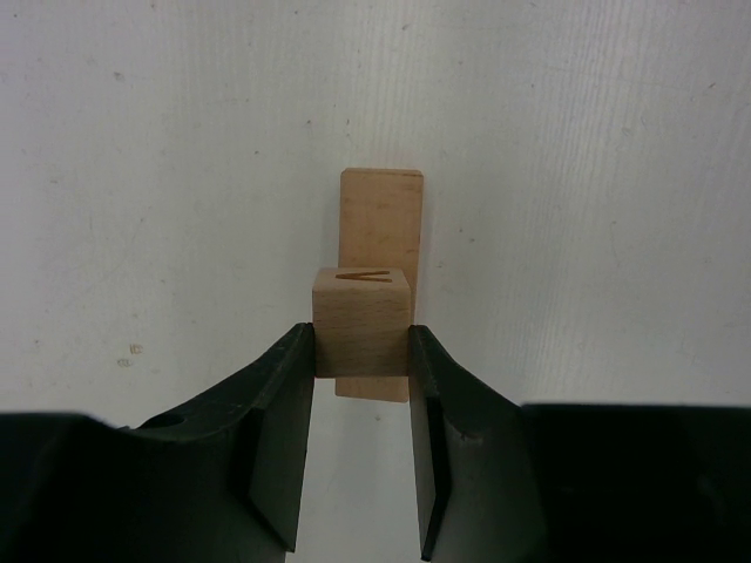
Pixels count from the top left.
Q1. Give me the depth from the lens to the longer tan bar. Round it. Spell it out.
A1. Sixteen centimetres.

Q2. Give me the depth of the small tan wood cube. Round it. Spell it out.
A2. Fifteen centimetres.

